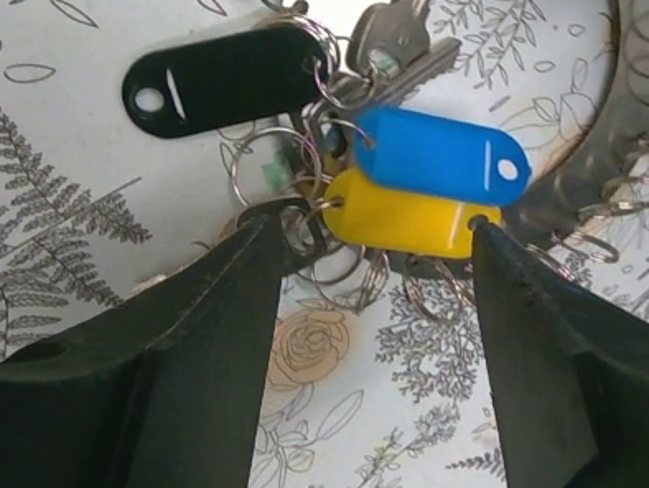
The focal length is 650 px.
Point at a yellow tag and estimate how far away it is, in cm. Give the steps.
Location: (378, 216)
Edges: (400, 252), (416, 193)
Size in pixels = sqrt((416 - 400)**2 + (252 - 193)**2) = 61 px
Physical size ~ 1.6 cm
Depth = focal length * physical size / size in pixels = 650 * 1.6 / 61 = 17.0 cm
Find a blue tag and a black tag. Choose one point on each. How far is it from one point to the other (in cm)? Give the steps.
Blue tag: at (410, 150), depth ~ 16.9 cm
Black tag: at (246, 76), depth ~ 15.4 cm
Difference in the image plane ~ 4.3 cm
Depth difference = 16.9 - 15.4 = 1.5 cm
Straight-line distance = sqrt(difference in the image plane**2 + depth difference**2) = sqrt(4.3**2 + 1.5**2) = 4.6 cm
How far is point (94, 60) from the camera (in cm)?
14.6
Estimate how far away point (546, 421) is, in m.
0.084
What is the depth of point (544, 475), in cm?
8.5
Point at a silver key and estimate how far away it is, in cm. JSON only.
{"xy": [391, 27], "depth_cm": 17.1}
